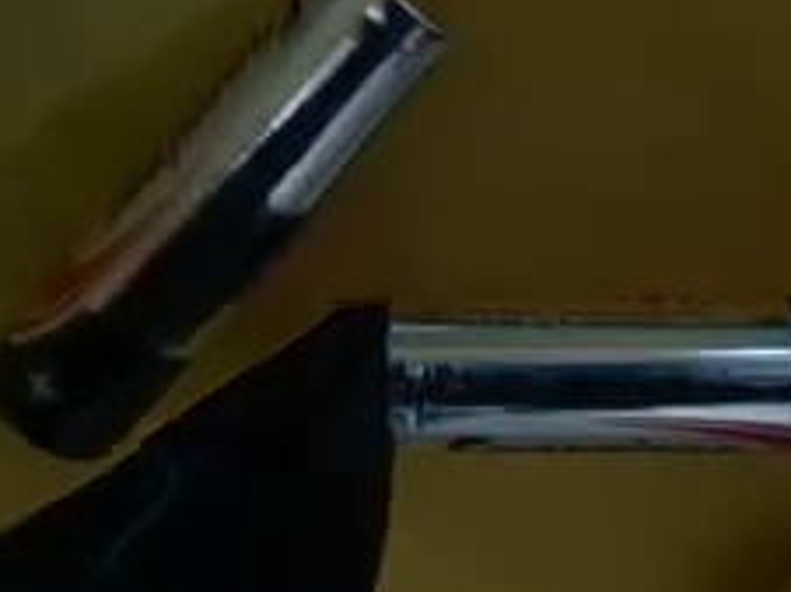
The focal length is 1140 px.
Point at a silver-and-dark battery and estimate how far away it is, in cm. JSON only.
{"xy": [92, 355], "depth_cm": 9.3}
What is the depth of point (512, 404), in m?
0.091
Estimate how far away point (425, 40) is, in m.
0.098
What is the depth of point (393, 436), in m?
0.092
